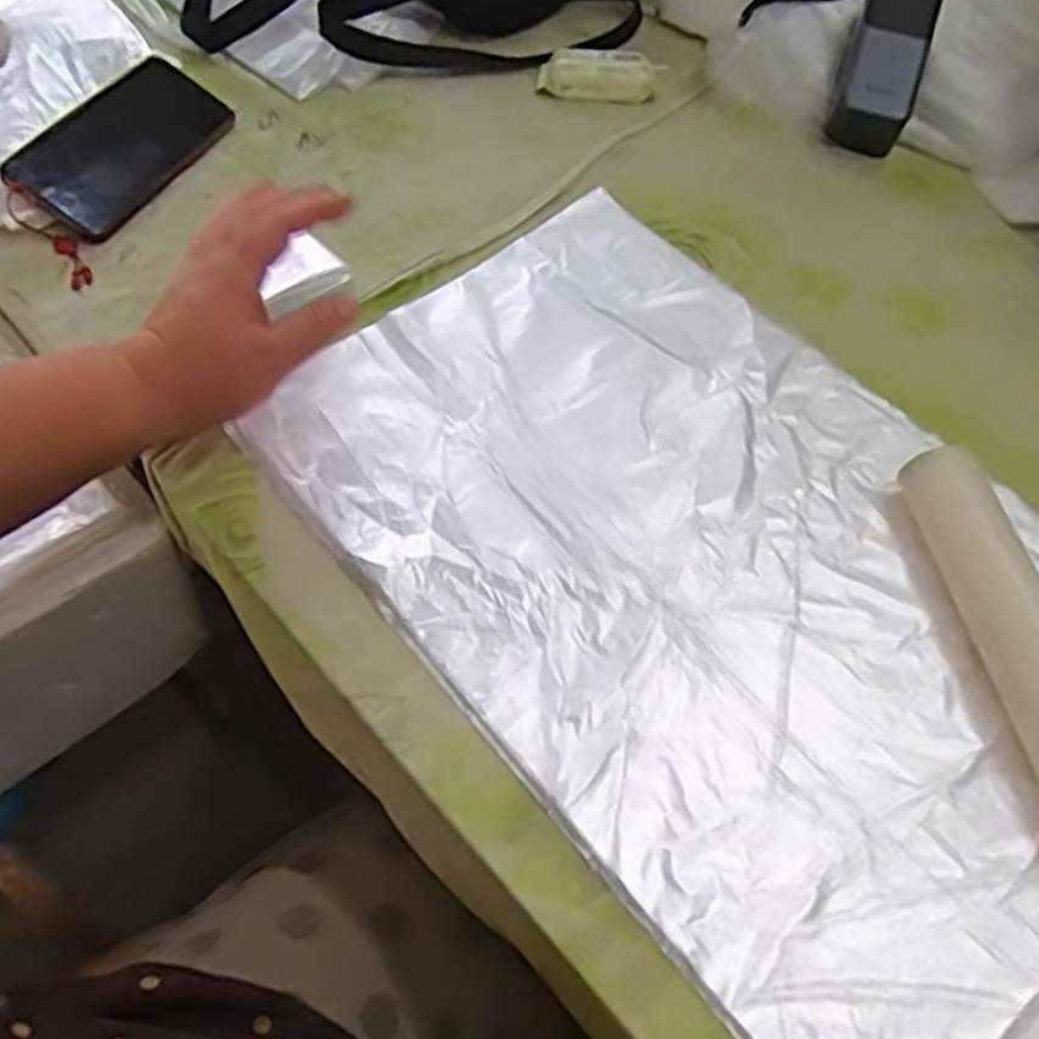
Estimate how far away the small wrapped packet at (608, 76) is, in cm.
73.0
